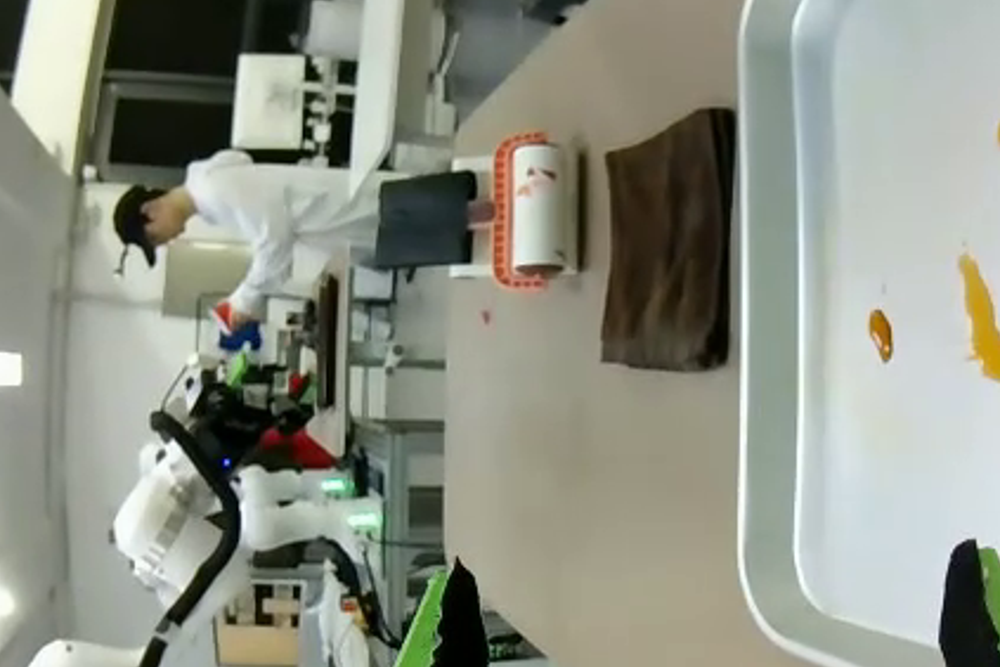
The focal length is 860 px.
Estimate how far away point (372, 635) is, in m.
2.383
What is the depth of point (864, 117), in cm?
38.3
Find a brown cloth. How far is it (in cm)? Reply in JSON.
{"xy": [665, 320], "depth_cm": 53.9}
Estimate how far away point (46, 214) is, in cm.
475.6
